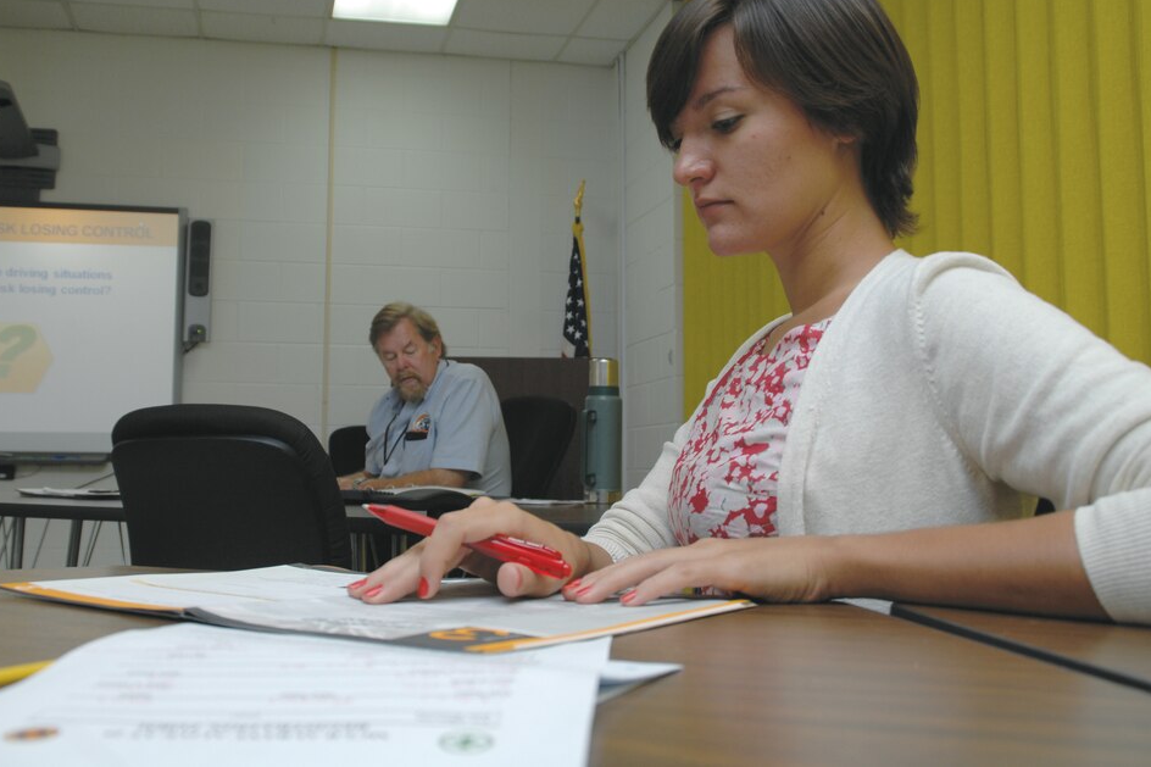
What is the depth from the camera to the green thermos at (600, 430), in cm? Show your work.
Opposite edges: (604, 358), (602, 503)
True size parallel to the image plane ≈ 36.6 cm
Size in the image = √((604 − 602)² + (503 − 358)²) = 145 px
Focal length ≈ 1070 px
Distance from the camera = focal length × true size ÷ size in the image = 1070 × 36.6 ÷ 145 = 270.1 cm
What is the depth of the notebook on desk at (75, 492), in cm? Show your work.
Opposite edges: (18, 491), (120, 495)
True size parallel to the image plane ≈ 25.1 cm
Size in the image = √((120 − 18)² + (495 − 491)²) = 102 px
Distance from the camera = focal length × true size ÷ size in the image = 1070 × 25.1 ÷ 102 = 263.3 cm
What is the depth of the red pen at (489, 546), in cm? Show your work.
Opposite edges: (365, 505), (571, 570)
True size parallel to the image plane ≈ 16.0 cm
Size in the image = √((571 − 365)² + (570 − 505)²) = 216 px
Distance from the camera = focal length × true size ÷ size in the image = 1070 × 16.0 ÷ 216 = 79.3 cm
